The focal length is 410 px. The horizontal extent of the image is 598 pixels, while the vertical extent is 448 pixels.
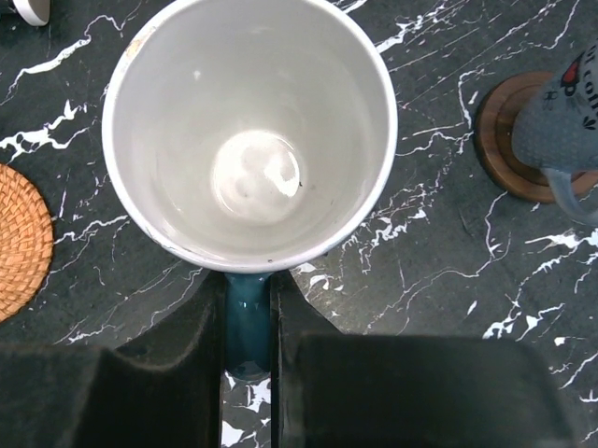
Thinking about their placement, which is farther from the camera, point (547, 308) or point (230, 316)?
point (547, 308)

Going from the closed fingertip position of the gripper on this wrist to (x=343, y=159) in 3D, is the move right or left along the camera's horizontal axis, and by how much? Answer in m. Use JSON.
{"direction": "right", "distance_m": 0.032}

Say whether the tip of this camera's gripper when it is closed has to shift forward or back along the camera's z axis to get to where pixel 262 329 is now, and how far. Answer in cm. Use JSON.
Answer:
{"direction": "back", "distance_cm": 3.0}

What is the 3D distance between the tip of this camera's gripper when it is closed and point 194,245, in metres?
0.04

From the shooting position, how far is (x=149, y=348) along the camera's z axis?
72mm

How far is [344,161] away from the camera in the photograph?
131 mm

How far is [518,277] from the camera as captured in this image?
10.56 inches

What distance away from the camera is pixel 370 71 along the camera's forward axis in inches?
4.44

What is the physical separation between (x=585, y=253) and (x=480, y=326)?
8.6 centimetres

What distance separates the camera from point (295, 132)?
0.15m

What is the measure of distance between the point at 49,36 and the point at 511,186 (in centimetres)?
32.2

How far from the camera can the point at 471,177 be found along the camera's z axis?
275mm

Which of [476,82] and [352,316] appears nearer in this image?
[352,316]

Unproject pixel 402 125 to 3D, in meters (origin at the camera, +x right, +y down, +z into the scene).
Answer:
(0.068, -0.066, 0.275)

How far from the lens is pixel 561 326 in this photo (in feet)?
0.87

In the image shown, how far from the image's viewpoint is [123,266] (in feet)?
0.81

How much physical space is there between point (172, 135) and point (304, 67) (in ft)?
0.15

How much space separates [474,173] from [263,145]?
180mm

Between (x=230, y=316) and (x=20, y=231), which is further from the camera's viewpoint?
(x=20, y=231)

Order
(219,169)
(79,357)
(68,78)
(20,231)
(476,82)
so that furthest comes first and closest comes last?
(476,82) → (68,78) → (20,231) → (219,169) → (79,357)

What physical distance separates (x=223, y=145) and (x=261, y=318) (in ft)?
0.22

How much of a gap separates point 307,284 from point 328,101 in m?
0.15

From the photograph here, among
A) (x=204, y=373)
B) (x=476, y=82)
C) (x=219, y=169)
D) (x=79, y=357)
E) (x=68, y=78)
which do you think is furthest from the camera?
(x=476, y=82)

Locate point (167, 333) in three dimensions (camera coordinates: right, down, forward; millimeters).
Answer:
(-27, 23, 83)

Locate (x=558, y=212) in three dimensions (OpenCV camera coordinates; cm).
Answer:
(17.1, -0.8, 27.7)

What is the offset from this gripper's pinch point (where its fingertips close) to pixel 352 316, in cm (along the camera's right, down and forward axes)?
(5.1, 3.9, 10.7)

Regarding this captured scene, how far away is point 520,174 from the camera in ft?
0.89
